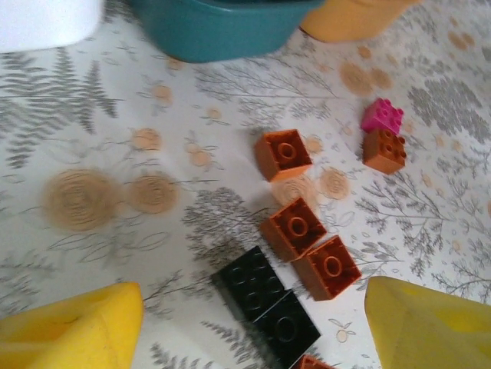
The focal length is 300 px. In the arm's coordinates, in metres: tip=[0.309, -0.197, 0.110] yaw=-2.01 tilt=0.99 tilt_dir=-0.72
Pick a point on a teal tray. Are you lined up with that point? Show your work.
Teal tray: pixel (195, 31)
Where the gripper would land, going straight down: (191, 315)
Gap right in the image ≈ -0.022 m
Gap up in the image ≈ 0.178 m
Image right, in the arm's axes = (cos(yaw), sin(yaw)) = (cos(-2.01), sin(-2.01)) = (-0.425, -0.905)
Image up, in the arm's axes = (-sin(yaw), cos(yaw)) = (0.905, -0.425)
Move = gap right · image right + gap up · image up = -0.022 · (-0.425, -0.905) + 0.178 · (0.905, -0.425) = (0.170, -0.056) m
Goal = tip + move = (0.309, -0.197) + (0.170, -0.056) = (0.479, -0.253) m
Length of the move = √(0.170² + (-0.056)²) = 0.179 m
Lined up (within 0.02 m)? 0.179 ≥ 0.02, so no
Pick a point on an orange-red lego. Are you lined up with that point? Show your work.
Orange-red lego: pixel (292, 231)
Where the gripper would land, going straight down: (191, 315)
Gap right in the image ≈ 0.057 m
Gap up in the image ≈ 0.050 m
Image right, in the arm's axes = (cos(yaw), sin(yaw)) = (cos(-2.01), sin(-2.01)) = (-0.425, -0.905)
Image up, in the arm's axes = (-sin(yaw), cos(yaw)) = (0.905, -0.425)
Move = gap right · image right + gap up · image up = 0.057 · (-0.425, -0.905) + 0.050 · (0.905, -0.425) = (0.021, -0.073) m
Goal = tip + move = (0.309, -0.197) + (0.021, -0.073) = (0.330, -0.270) m
Length of the move = √(0.021² + (-0.073)²) = 0.076 m
Lined up (within 0.02 m)? 0.076 ≥ 0.02, so no
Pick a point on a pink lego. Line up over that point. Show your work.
Pink lego: pixel (380, 115)
Where the gripper would land, going straight down: (191, 315)
Gap right in the image ≈ 0.160 m
Gap up in the image ≈ 0.174 m
Image right, in the arm's axes = (cos(yaw), sin(yaw)) = (cos(-2.01), sin(-2.01)) = (-0.425, -0.905)
Image up, in the arm's axes = (-sin(yaw), cos(yaw)) = (0.905, -0.425)
Move = gap right · image right + gap up · image up = 0.160 · (-0.425, -0.905) + 0.174 · (0.905, -0.425) = (0.089, -0.219) m
Goal = tip + move = (0.309, -0.197) + (0.089, -0.219) = (0.398, -0.416) m
Length of the move = √(0.089² + (-0.219)²) = 0.236 m
Lined up before moving (within 0.02 m)? 0.236 ≥ 0.02, so no
